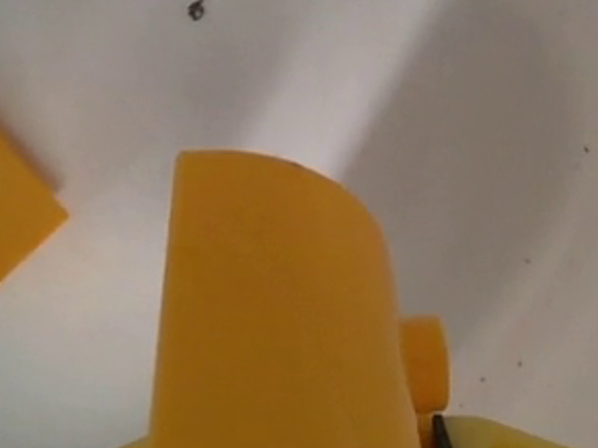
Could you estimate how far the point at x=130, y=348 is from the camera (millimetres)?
158 millimetres
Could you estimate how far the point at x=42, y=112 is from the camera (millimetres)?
143 millimetres
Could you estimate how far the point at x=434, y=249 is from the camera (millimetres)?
141 millimetres
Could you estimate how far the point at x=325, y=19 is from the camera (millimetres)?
130 millimetres
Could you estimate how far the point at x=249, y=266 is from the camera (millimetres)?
67 millimetres
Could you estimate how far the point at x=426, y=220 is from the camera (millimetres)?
140 millimetres
